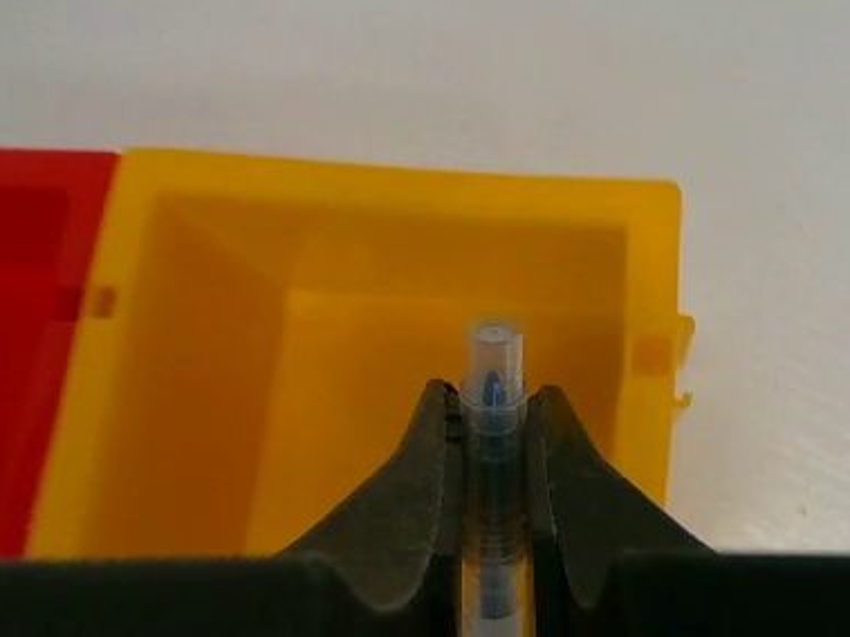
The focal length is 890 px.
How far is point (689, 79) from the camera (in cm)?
25.3
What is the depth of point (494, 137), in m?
0.257
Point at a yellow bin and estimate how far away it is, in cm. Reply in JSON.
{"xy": [276, 306], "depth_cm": 23.8}
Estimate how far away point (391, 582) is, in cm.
7.0
